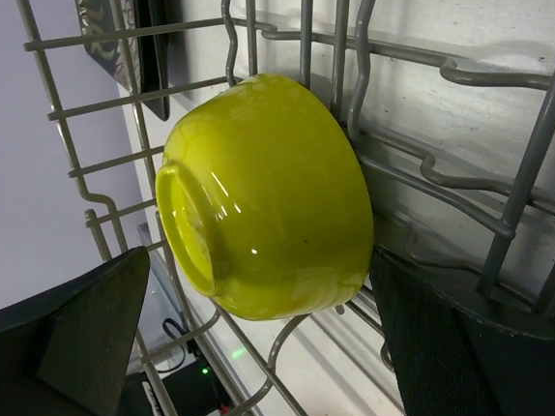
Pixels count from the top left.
The yellow-green bowl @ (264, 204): nearer than 2 cm to the end effector's fingertips?

no

Is the gripper to the left of the dish rack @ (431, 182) in the image?

yes

